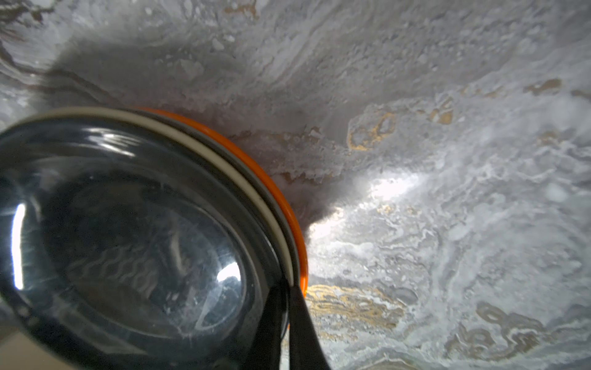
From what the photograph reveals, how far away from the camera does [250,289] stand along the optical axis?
9.6 centimetres

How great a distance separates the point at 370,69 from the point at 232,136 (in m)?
0.067

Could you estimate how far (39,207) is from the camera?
9.8 cm

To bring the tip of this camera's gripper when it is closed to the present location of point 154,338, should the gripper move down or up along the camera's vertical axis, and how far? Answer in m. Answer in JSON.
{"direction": "down", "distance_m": 0.033}

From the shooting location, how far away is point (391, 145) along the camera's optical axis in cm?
9.4

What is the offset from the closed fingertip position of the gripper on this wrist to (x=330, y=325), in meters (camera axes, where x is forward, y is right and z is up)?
(0.046, 0.032, -0.042)

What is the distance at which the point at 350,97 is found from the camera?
0.292ft

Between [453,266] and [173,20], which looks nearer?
[173,20]

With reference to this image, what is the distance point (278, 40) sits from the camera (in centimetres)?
8.5

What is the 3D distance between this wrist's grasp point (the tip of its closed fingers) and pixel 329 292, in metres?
0.049

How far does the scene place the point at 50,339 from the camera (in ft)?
0.364

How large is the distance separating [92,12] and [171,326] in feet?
0.485

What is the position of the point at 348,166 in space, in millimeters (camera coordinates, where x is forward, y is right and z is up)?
(100, 30, 6)

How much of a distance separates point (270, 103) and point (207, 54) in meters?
0.033

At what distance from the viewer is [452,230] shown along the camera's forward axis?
104 mm

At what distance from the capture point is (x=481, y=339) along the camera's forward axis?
0.415 ft

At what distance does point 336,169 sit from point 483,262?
92 millimetres

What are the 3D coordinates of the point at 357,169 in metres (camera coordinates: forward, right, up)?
(0.100, 0.035, 0.005)

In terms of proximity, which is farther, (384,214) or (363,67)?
(384,214)

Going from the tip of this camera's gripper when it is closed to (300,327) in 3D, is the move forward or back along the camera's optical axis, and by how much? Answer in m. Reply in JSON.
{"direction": "back", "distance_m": 0.026}

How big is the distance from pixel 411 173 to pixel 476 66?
4.4 cm

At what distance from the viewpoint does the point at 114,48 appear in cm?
9.5

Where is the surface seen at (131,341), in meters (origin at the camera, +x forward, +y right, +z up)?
(0.116, -0.086, -0.085)

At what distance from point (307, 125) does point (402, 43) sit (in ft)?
0.153
